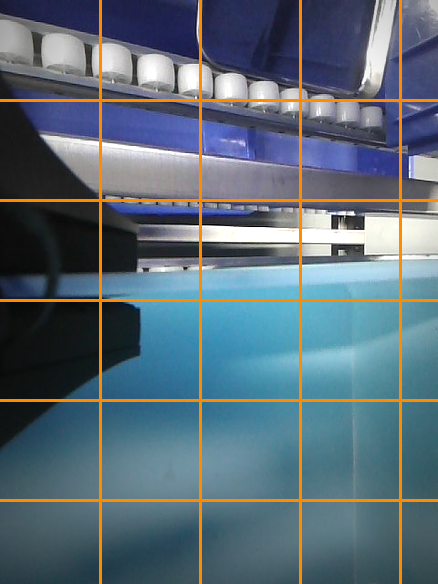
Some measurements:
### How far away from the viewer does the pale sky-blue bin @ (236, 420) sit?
The camera sees the pale sky-blue bin @ (236, 420) at a depth of 20.4 centimetres.

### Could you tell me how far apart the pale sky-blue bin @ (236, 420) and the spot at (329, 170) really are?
Taking depth into account, the pale sky-blue bin @ (236, 420) and the spot at (329, 170) are 26.4 centimetres apart.

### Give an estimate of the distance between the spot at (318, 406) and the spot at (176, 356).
In the real scene, the spot at (318, 406) and the spot at (176, 356) are separated by 7.2 centimetres, point to point.

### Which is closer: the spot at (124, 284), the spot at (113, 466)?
Between the spot at (124, 284) and the spot at (113, 466), the one that comes first in depth is the spot at (124, 284).

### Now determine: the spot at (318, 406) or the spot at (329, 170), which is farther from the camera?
In terms of distance to the camera, between the spot at (318, 406) and the spot at (329, 170) the larger belongs to the spot at (329, 170).

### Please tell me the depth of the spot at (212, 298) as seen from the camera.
The camera is separated from the spot at (212, 298) by 23.1 centimetres.

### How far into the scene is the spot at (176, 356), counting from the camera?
The camera sees the spot at (176, 356) at a depth of 20.2 centimetres.

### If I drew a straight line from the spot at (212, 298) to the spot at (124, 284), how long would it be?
The spot at (212, 298) and the spot at (124, 284) sit about 13.5 centimetres from each other.

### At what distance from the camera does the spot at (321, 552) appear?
From the look of it, the spot at (321, 552) is 21.8 centimetres from the camera.

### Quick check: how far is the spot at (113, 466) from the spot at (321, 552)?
The spot at (321, 552) lies at a distance from the spot at (113, 466) of about 10.9 centimetres.

